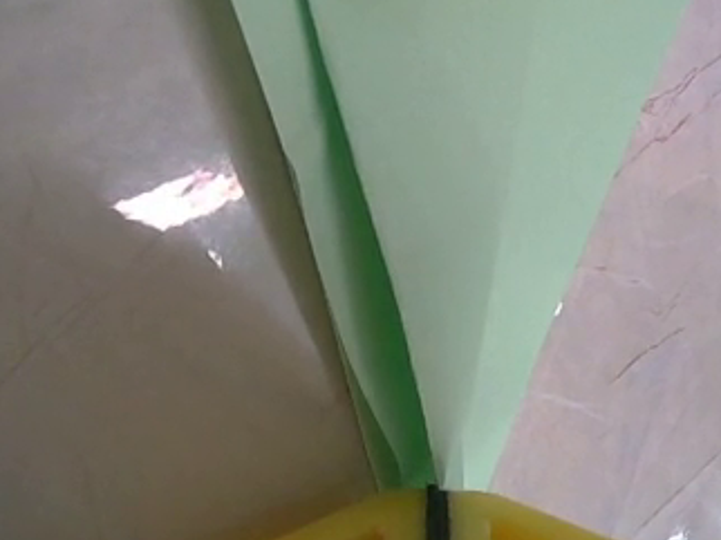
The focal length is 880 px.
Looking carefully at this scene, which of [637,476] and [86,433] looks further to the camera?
[637,476]

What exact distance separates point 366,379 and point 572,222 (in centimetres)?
3.4

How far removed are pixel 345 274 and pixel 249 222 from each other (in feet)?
0.039

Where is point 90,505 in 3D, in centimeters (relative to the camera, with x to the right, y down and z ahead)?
(-2.1, 1.8, 7.3)

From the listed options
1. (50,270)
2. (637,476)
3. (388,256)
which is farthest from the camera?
(637,476)

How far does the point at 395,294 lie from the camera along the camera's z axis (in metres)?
0.086

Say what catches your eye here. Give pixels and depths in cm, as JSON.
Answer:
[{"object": "paper plane", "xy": [466, 45], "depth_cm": 8.1}]

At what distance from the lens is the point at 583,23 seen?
9.2 cm

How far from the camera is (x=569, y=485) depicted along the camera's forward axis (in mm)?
127

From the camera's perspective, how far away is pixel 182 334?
7.2 cm

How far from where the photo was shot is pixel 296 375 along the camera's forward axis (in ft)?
0.271

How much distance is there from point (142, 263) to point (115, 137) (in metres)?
0.010

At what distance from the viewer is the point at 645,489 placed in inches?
5.76

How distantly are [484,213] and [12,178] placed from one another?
0.048m

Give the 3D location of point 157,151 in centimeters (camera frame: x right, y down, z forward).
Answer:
(-1.5, -0.9, 6.5)

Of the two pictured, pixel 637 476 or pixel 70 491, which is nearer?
pixel 70 491

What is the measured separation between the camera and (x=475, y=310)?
96 millimetres

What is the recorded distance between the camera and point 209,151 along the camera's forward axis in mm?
68
